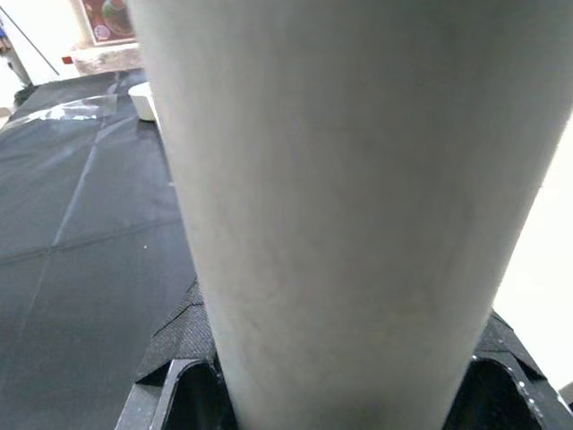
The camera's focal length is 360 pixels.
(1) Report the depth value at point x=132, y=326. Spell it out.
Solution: Ten inches
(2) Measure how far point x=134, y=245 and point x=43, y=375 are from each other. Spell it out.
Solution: Five inches
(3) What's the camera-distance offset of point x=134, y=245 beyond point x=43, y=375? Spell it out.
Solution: Four inches
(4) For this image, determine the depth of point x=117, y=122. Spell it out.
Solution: Twenty-two inches
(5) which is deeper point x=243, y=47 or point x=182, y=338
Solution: Point x=182, y=338
